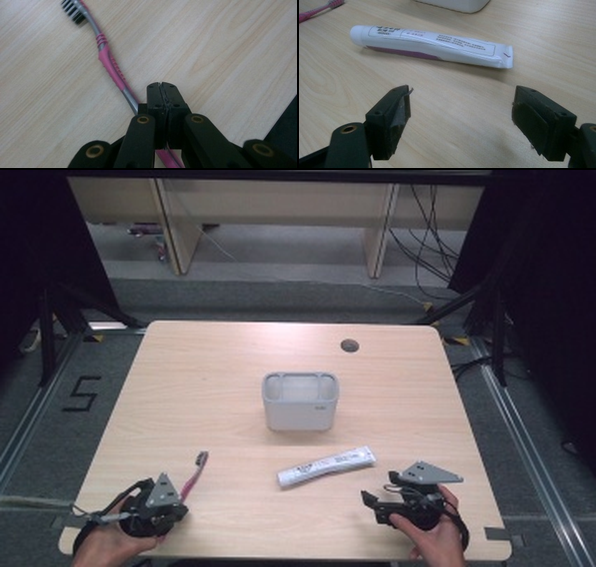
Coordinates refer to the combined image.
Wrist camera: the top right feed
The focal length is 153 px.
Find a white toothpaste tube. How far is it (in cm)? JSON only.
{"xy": [432, 45], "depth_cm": 16.4}
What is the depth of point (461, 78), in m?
0.164
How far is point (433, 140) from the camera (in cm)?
13.2
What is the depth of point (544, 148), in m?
0.068
